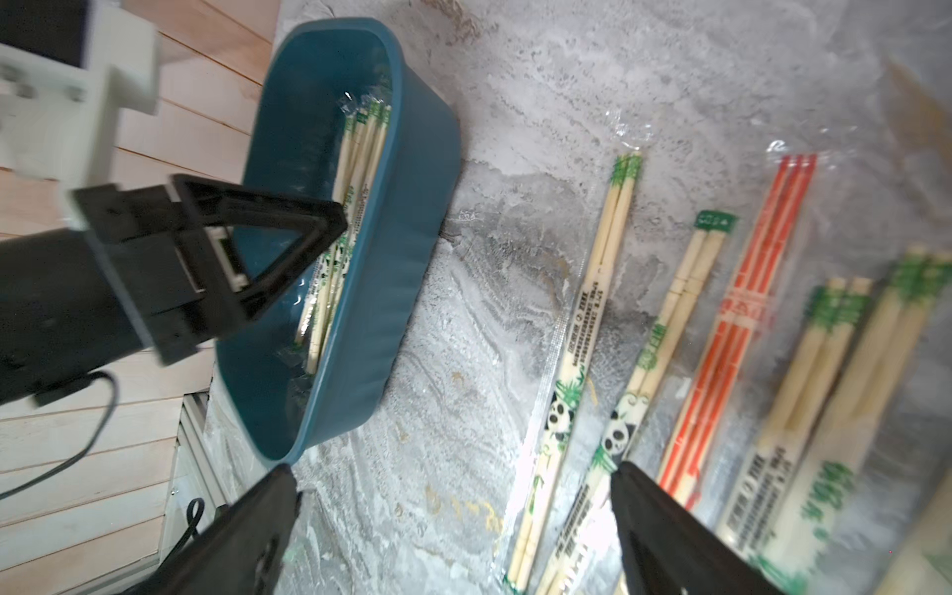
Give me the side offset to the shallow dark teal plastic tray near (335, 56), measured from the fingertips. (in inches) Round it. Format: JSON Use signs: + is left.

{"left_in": 3}

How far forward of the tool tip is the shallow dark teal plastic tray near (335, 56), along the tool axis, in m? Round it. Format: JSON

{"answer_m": 0.19}

